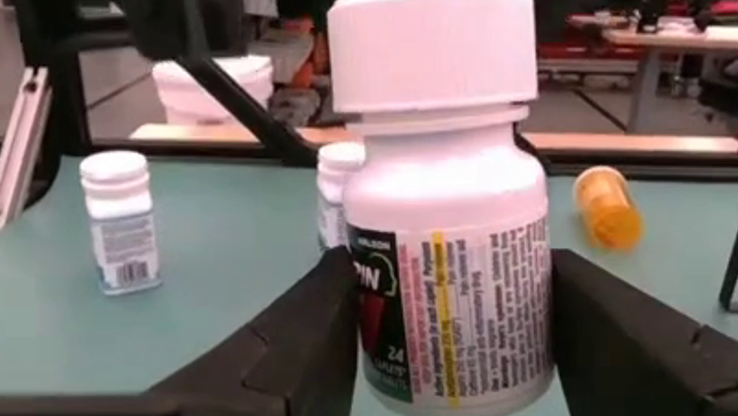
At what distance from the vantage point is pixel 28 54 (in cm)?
51.8

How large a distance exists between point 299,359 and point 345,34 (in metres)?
0.049

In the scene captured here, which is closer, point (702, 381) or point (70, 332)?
point (702, 381)

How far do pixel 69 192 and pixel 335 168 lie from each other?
0.277 m

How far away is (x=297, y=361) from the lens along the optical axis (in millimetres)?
67

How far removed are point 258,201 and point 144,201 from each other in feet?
0.472

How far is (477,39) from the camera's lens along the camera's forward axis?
0.279 ft

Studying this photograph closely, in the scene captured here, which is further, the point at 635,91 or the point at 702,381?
the point at 635,91

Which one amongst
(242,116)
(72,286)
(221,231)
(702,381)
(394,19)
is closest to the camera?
(702,381)

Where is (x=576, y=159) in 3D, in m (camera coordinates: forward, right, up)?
(0.599, 0.213, 0.050)

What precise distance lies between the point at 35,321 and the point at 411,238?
349 millimetres

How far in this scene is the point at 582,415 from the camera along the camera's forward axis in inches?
3.46

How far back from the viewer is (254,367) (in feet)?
0.214

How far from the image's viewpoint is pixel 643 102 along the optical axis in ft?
8.704

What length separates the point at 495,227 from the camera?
0.088 meters

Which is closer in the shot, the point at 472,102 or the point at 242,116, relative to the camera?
the point at 472,102

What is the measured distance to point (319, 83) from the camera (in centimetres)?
322.7

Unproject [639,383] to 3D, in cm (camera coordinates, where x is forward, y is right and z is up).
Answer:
(7.0, 3.2, -2.1)

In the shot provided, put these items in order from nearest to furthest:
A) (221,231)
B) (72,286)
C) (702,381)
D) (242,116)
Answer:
(702,381) < (72,286) < (221,231) < (242,116)

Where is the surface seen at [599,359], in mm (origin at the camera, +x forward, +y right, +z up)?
(81, 31, -21)

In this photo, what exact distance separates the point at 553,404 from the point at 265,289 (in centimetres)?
19.2

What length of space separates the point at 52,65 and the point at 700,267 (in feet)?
1.817

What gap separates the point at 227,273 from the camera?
16.35 inches
